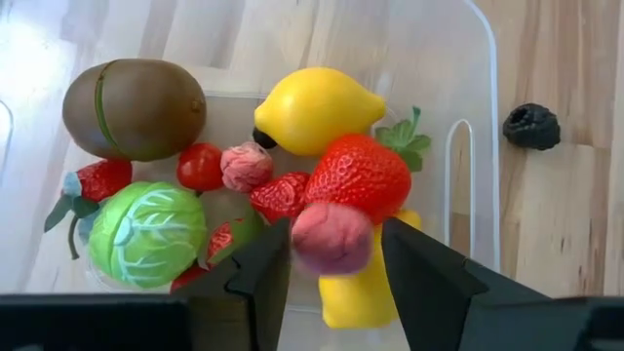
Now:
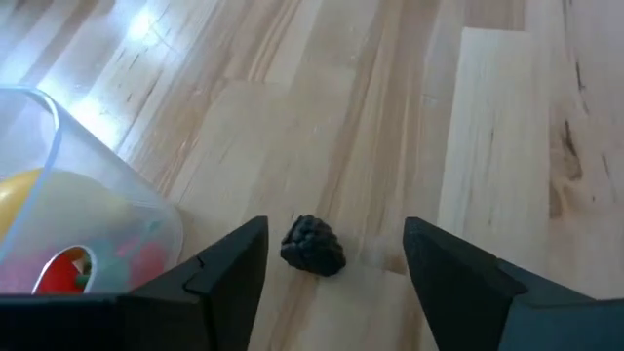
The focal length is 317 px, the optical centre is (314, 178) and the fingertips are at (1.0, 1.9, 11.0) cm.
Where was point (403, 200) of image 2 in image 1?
[586, 89]
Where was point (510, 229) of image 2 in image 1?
out of view
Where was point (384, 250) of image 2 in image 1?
[574, 129]
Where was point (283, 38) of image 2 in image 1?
out of view
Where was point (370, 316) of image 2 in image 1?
[570, 177]
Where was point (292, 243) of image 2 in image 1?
[533, 125]
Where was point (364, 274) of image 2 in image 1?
[562, 148]
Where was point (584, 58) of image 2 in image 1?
out of view
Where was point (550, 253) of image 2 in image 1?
out of view
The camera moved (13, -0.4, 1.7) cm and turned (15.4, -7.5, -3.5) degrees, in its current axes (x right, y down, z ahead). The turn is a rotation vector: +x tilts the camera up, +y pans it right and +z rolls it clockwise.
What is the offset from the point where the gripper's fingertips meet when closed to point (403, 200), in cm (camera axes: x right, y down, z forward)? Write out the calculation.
In image 1: (586, 89)
Lens distortion: small
Corrected for the turn = (586, 89) rotated by (-15.4, 7.5, 3.5) degrees = (659, 190)
Disparity in x = 659 − 403 = 256 px
Pixels from centre = 659 − 314 = 345 px
Depth = (focal length × move right − pixels from centre × move ahead) / disparity = (317 × 13 − 345 × 1.7) / 256 = (4121 − 586.5) / 256 = 3534.5 / 256 = 13.8 cm
Right of the camera = (x − centre x) × depth / focal length = (403 − 314) × 13.8 / 317 = 3.9 cm
Down from the camera = (y − centre y) × depth / focal length = (200 − 178) × 13.8 / 317 = 1.0 cm
From the fingertips = (right, down, depth) − fingertips = (3.9, 1.0, 13.8) − (1.0, 1.9, 11.0) = (2.9, -0.9, 2.8) cm
Between the fingers? no
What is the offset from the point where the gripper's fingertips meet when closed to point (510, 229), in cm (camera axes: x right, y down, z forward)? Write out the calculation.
In image 1: out of view, so can't triangulate
Estimated depth ≈ 12.4 cm
Right of the camera = (x − centre x) × depth / focal length = (510 − 314) × 12.4 / 317 = 7.7 cm
Down from the camera = (y − centre y) × depth / focal length = (229 − 178) × 12.4 / 317 = 2.0 cm
From the fingertips = (right, down, depth) − fingertips = (7.7, 2.0, 12.4) − (1.0, 1.9, 11.0) = (6.7, 0.1, 1.4) cm
Between the fingers? no
